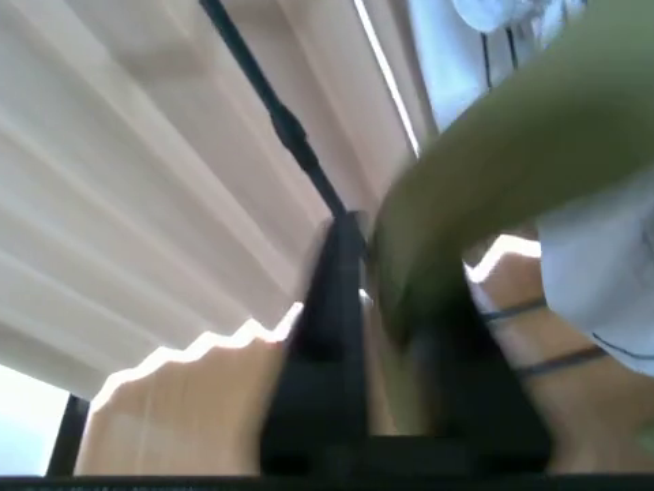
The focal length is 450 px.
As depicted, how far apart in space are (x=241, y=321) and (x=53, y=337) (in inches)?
20.29

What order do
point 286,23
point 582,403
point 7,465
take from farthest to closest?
point 7,465
point 582,403
point 286,23

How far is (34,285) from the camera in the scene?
1069 mm

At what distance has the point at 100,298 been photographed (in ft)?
3.73

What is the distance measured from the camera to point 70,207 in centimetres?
90.0

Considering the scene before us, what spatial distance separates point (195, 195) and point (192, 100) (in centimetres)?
22.6

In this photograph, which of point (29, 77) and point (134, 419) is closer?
point (29, 77)

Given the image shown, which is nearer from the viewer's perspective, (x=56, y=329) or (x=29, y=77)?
(x=29, y=77)

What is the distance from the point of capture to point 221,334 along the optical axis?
134.5 cm

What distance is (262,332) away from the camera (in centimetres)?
135.8

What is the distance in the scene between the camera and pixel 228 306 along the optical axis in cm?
123.2

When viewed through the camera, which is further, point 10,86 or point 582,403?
point 582,403

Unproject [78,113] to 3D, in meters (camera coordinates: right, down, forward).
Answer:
(-0.415, -0.220, 0.749)

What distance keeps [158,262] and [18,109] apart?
430mm

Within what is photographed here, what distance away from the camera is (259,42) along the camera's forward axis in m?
0.69

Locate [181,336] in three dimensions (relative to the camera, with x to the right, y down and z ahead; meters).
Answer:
(-0.428, 0.269, 1.325)

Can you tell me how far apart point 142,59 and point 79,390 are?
126.7 centimetres

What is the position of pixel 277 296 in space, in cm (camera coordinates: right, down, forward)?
(-13.5, 14.0, 122.5)

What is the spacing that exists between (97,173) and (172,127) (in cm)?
18.4

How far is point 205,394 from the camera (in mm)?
1393

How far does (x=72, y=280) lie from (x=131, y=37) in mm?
654

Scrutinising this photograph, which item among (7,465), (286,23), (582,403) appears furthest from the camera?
(7,465)

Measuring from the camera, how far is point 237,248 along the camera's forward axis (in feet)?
3.44
